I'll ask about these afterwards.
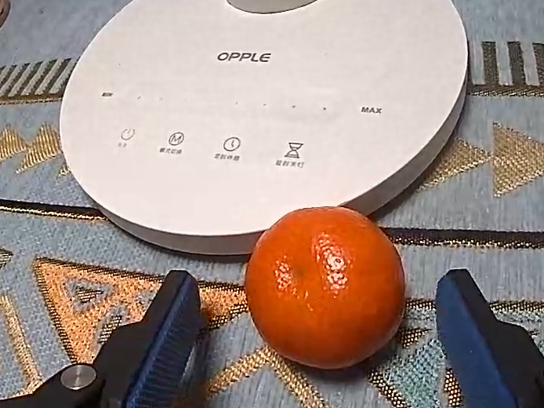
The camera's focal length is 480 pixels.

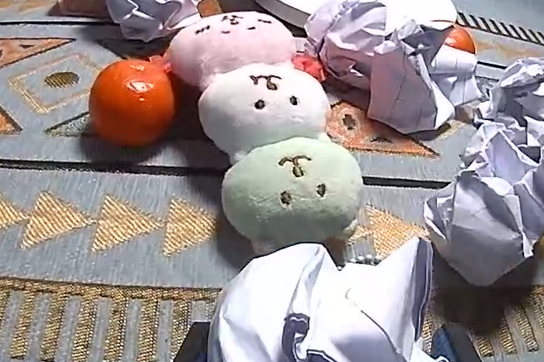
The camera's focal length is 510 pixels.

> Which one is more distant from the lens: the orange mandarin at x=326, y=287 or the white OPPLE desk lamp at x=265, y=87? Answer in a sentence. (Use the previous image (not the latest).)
Comparing the orange mandarin at x=326, y=287 with the white OPPLE desk lamp at x=265, y=87, the object at greater depth is the white OPPLE desk lamp.
